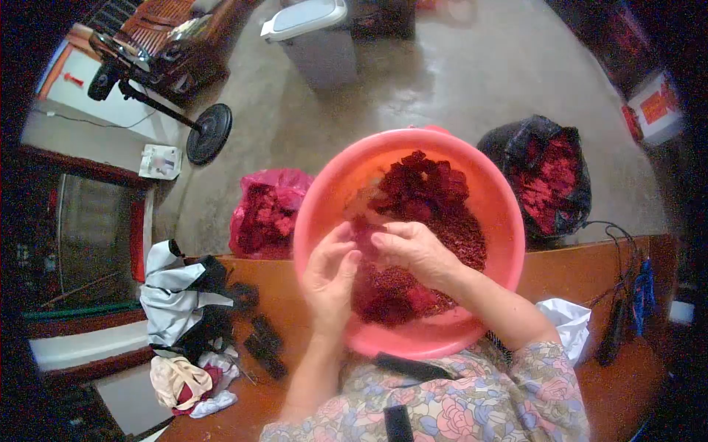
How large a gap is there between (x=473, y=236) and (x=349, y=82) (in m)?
0.931

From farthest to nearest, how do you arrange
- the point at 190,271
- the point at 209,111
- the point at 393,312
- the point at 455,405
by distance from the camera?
the point at 209,111, the point at 190,271, the point at 393,312, the point at 455,405

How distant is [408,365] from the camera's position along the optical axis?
27.0 centimetres

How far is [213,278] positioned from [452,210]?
634 millimetres

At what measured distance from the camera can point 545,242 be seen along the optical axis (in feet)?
1.713

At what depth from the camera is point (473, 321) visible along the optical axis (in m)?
0.328

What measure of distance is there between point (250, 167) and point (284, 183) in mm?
483

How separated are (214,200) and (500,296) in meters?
1.238

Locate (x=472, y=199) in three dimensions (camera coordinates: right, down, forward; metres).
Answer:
(0.205, -0.048, 0.363)

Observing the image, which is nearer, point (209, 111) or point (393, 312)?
point (393, 312)

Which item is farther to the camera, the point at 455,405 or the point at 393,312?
the point at 393,312

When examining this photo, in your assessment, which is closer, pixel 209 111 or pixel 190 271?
pixel 190 271

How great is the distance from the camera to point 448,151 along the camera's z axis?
328 millimetres

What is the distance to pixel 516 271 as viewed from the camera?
0.982ft

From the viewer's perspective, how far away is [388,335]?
0.319m

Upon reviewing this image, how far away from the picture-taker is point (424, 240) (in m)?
0.278

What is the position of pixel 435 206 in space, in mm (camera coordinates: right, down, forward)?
(141, -36, 389)

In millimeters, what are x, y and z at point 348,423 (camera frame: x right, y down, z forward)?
(-9, 222, 183)

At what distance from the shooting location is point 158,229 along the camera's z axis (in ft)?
3.485

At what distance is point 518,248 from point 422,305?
0.198 metres

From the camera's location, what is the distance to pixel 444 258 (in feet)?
0.834

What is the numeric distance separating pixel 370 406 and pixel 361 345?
0.105 meters

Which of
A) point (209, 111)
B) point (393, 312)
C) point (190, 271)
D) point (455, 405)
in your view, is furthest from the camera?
point (209, 111)
